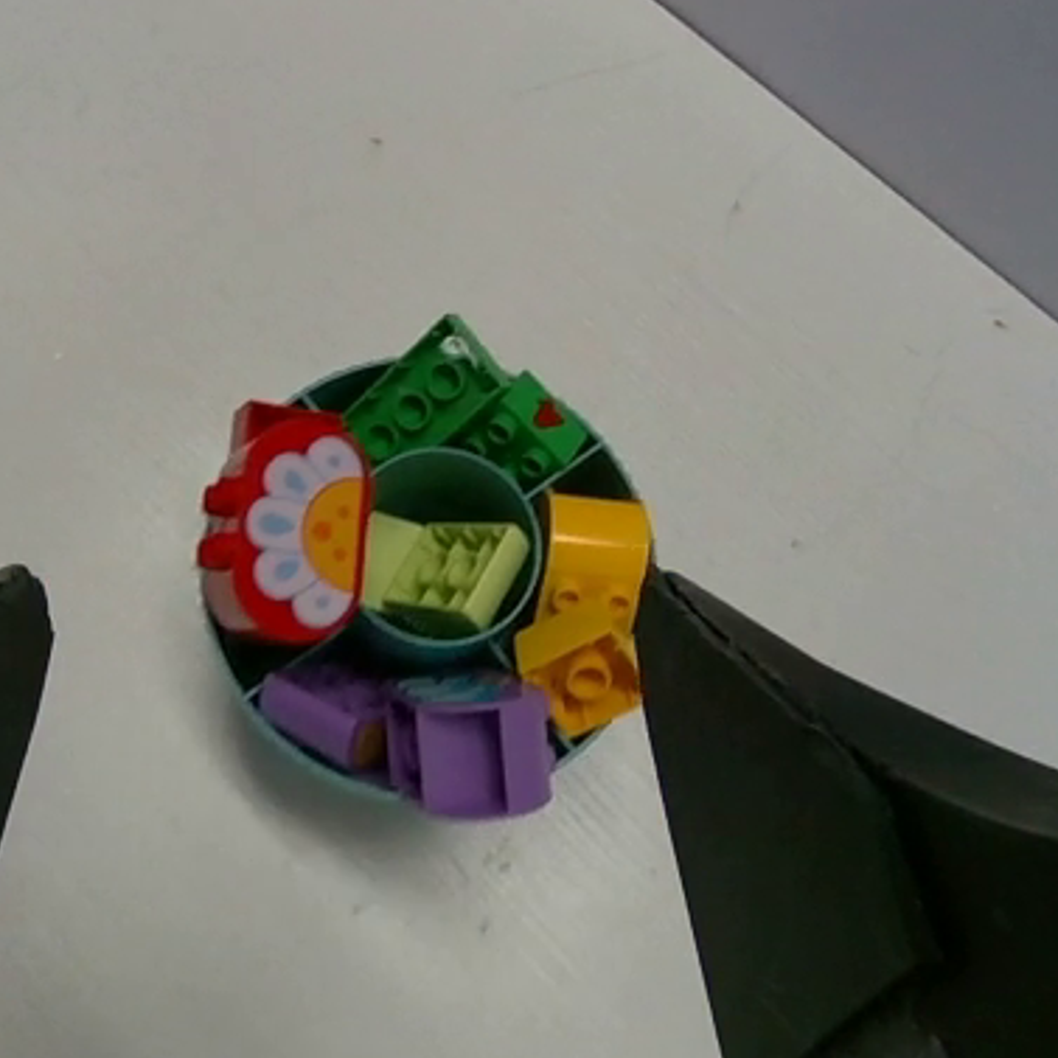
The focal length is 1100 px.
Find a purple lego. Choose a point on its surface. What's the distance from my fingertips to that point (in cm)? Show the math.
Where the fingertips would meet: pixel (341, 593), depth ≈ 14.9 cm
Purple lego: pixel (478, 761), depth ≈ 30.8 cm
Ahead = object depth - fingertip depth = 30.8 - 14.9 = 15.9 cm
Right of the fingertips ≈ 3.2 cm
Down from the fingertips ≈ 6.5 cm
Straight-line distance = √(ahead² + right² + down²) = √(15.9² + 3.2² + 6.5²) = 17.5 cm
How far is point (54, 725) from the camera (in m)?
0.422
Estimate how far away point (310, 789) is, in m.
0.419
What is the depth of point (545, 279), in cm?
50.2
